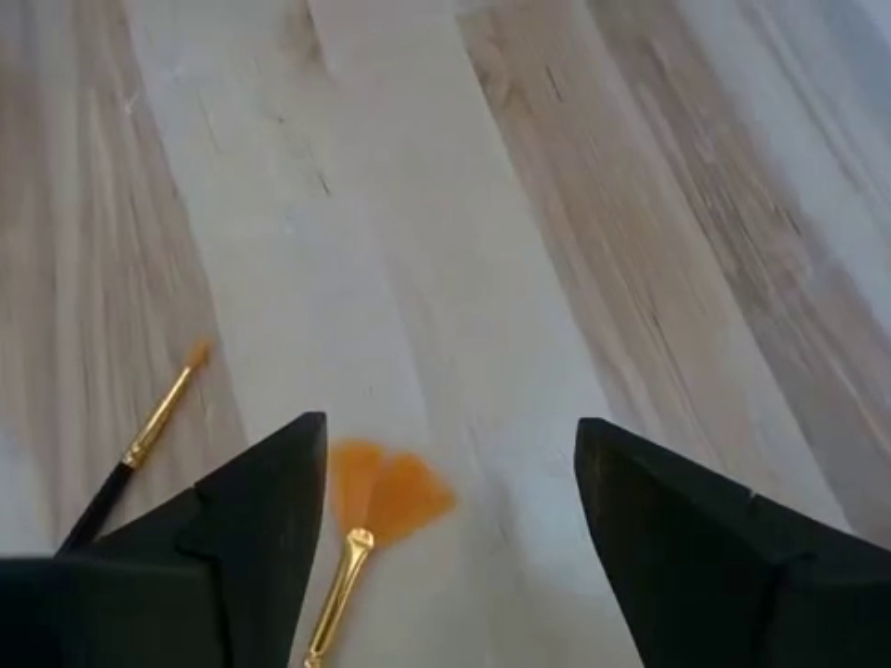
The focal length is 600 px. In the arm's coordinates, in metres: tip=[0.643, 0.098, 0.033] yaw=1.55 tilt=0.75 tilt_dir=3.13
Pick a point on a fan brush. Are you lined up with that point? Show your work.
Fan brush: at (383, 500)
Going straight down, the gripper lands at: (444, 473)
Offset right in the image ~ -0.014 m
Offset up in the image ~ -0.006 m
Image right, in the arm's axes = (cos(yaw), sin(yaw)) = (cos(1.55), sin(1.55)) = (0.021, 1.000)
Image up, in the arm's axes = (-sin(yaw), cos(yaw)) = (-1.000, 0.021)
Move = offset right * image right + offset up * image up = -0.014 * (0.021, 1.000) + (-0.006) * (-1.000, 0.021) = (0.006, -0.014) m
Target = tip + move = (0.643, 0.098) + (0.006, -0.014) = (0.649, 0.084) m
Length of the move = sqrt(0.006**2 + (-0.014)**2) = 0.015 m
Lined up (within 0.02 m)? 0.015 < 0.02, so yes
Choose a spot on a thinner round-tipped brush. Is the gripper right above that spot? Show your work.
Thinner round-tipped brush: at (147, 446)
Going straight down, the gripper lands at: (444, 473)
Offset right in the image ~ -0.070 m
Offset up in the image ~ 0.006 m
Image right, in the arm's axes = (cos(yaw), sin(yaw)) = (cos(1.55), sin(1.55)) = (0.021, 1.000)
Image up, in the arm's axes = (-sin(yaw), cos(yaw)) = (-1.000, 0.021)
Move = offset right * image right + offset up * image up = -0.070 * (0.021, 1.000) + 0.006 * (-1.000, 0.021) = (-0.007, -0.070) m
Target = tip + move = (0.643, 0.098) + (-0.007, -0.070) = (0.636, 0.028) m
Length of the move = sqrt((-0.007)**2 + (-0.070)**2) = 0.070 m
Lined up (within 0.02 m)? 0.070 >= 0.02, so no
